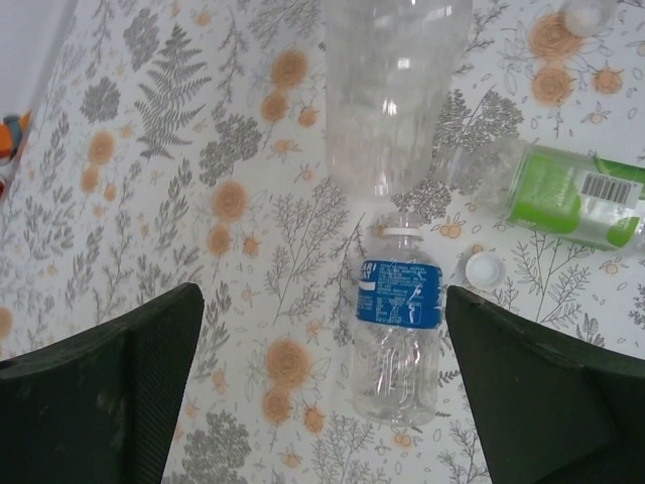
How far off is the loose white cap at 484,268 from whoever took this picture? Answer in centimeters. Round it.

The camera is 32 centimeters from the loose white cap at 484,268.

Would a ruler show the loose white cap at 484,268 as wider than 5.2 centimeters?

No

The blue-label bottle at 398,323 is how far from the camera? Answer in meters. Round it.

0.29 meters from the camera.

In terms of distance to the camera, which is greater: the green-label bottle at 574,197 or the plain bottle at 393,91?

The more distant is the plain bottle.

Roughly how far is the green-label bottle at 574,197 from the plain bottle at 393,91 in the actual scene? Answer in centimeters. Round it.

About 18 centimeters, straight-line.

